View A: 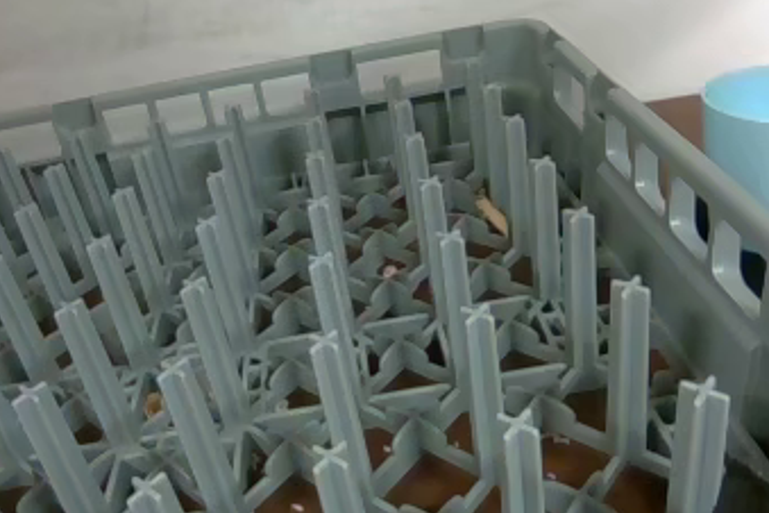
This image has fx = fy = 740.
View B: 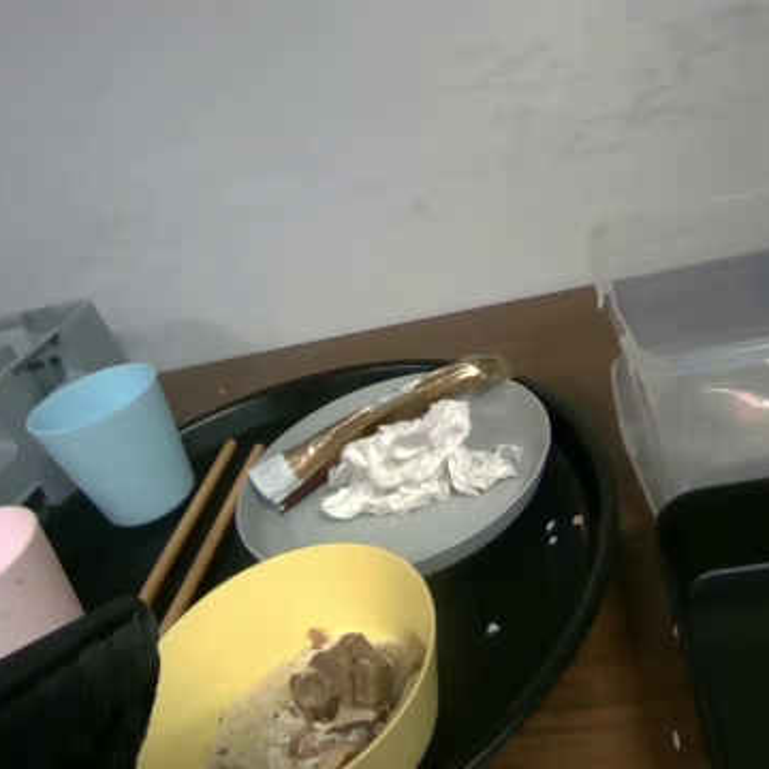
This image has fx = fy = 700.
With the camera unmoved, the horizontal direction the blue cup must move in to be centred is right.
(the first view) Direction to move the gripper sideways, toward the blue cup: right.
